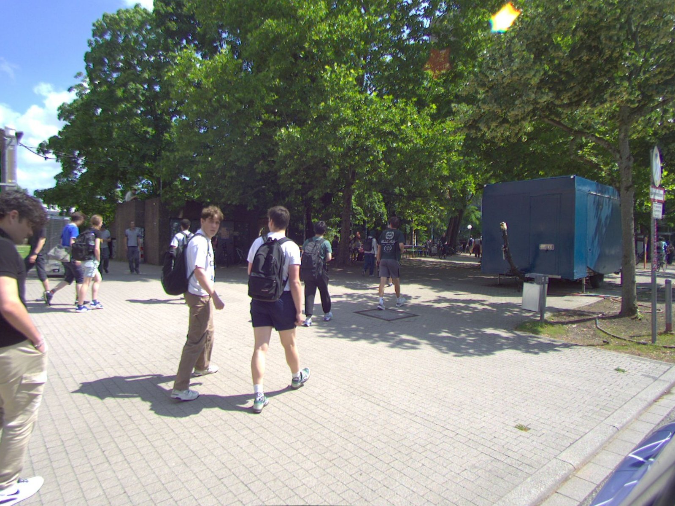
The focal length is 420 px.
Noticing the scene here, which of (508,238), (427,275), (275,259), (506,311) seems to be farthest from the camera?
(427,275)

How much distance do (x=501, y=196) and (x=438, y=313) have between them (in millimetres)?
5648

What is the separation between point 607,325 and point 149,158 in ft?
71.7

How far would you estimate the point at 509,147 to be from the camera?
17.8 m

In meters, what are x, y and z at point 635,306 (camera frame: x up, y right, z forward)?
(-1.11, 6.35, 9.54)

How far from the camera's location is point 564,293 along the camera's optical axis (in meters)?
11.3

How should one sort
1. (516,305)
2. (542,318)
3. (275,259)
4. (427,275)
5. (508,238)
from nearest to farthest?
1. (275,259)
2. (542,318)
3. (516,305)
4. (508,238)
5. (427,275)

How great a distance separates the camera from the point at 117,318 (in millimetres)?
6813

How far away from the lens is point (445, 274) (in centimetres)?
1608

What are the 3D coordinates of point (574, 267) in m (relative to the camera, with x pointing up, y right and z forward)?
(-0.35, 6.02, 11.21)

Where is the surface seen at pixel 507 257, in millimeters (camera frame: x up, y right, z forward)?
(-124, 4801, 12355)

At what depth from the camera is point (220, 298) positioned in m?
3.85

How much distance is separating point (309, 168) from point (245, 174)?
351 cm

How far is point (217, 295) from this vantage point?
3.84 m

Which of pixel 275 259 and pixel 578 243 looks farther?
pixel 578 243

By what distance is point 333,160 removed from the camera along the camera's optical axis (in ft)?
42.7

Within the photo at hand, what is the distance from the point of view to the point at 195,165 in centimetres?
1742

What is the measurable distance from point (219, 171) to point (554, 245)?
1448 centimetres

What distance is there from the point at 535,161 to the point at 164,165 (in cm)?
1542

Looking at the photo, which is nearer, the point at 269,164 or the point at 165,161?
the point at 269,164

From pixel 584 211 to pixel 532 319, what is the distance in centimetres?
484

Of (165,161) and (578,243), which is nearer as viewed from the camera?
(578,243)

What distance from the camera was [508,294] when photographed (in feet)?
36.7
